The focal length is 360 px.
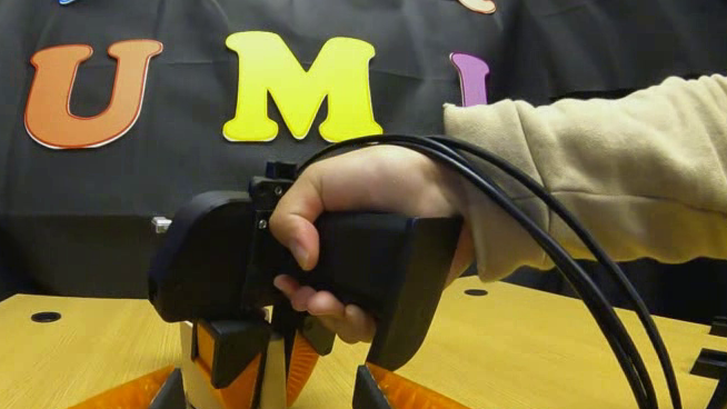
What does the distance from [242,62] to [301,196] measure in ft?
1.957

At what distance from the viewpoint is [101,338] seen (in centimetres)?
31.8

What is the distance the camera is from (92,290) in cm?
48.6

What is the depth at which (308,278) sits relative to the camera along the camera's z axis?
7.13 inches

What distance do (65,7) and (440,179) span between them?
2.870 feet

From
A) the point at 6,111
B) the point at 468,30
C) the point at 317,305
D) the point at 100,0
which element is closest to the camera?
the point at 317,305

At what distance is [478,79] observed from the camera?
0.895 metres

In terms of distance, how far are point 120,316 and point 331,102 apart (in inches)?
23.99

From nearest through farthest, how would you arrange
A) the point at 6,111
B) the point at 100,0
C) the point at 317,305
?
the point at 317,305 < the point at 6,111 < the point at 100,0

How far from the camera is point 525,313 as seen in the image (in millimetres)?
565

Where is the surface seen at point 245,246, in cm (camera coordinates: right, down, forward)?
(-6.1, 2.5, 17.6)

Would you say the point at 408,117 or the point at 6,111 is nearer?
the point at 6,111

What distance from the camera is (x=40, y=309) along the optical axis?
0.352m

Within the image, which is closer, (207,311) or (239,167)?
(207,311)

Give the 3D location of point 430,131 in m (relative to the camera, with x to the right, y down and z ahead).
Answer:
(0.165, -0.194, 0.821)

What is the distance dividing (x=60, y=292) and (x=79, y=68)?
1.659 feet

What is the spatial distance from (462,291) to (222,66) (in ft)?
2.356

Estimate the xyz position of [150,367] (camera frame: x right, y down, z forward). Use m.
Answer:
(-0.208, 0.191, 0.278)

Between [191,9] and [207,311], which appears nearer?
[207,311]

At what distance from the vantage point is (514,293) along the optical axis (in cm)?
70.3

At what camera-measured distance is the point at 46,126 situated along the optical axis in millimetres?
445

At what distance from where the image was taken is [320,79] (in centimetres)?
71.3

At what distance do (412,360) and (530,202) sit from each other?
1.006ft
